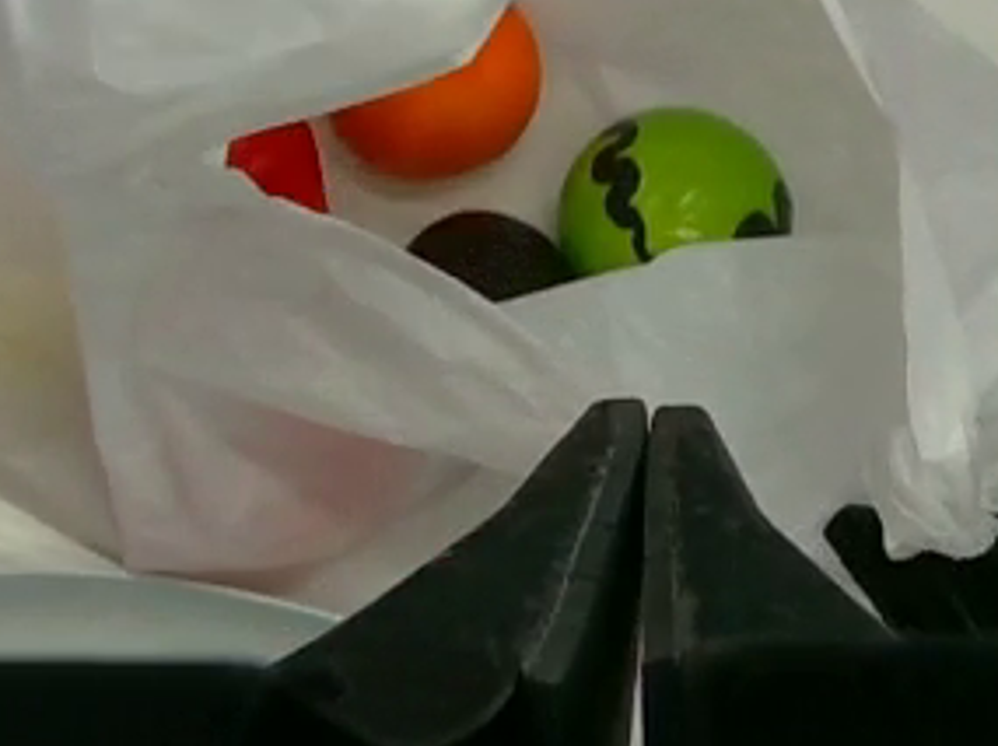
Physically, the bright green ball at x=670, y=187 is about 8 cm in length.
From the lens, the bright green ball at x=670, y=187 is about 47 cm away.
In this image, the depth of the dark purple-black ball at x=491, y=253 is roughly 46 cm.
